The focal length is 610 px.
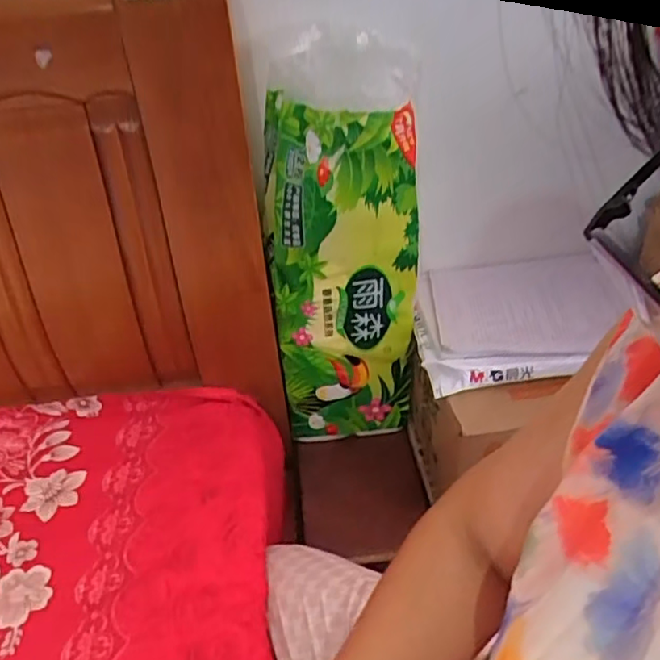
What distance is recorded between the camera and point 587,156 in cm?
89.6

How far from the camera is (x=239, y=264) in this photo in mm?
761

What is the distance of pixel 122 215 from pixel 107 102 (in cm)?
15.3

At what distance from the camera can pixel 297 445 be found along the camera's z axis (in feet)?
3.361

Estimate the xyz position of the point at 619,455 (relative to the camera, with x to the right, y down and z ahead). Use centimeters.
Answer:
(13.0, 5.7, 27.5)

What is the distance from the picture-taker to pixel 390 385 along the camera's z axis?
0.947 metres

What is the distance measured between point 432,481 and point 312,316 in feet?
1.065

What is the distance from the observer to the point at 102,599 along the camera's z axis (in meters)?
0.683

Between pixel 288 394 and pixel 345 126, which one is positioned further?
pixel 288 394

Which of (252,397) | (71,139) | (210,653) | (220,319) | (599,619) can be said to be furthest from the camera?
(252,397)

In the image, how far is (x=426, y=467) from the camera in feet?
3.150

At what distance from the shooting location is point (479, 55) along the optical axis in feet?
2.359

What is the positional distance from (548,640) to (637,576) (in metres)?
0.055

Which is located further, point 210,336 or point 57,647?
point 210,336

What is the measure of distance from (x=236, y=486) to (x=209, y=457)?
60 mm

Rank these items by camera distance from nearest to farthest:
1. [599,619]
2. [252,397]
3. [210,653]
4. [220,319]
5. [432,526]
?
[599,619] → [432,526] → [210,653] → [220,319] → [252,397]

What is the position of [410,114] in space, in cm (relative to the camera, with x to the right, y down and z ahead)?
(8.9, -24.0, 67.8)

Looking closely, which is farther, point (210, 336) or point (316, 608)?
point (210, 336)

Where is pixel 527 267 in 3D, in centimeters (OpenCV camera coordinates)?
(29.9, -9.5, 92.7)

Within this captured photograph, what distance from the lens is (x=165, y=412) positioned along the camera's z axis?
89.2 centimetres

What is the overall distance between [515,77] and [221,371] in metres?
0.562

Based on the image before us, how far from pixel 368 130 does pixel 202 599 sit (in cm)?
54.6

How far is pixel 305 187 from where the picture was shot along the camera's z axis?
71.5 centimetres
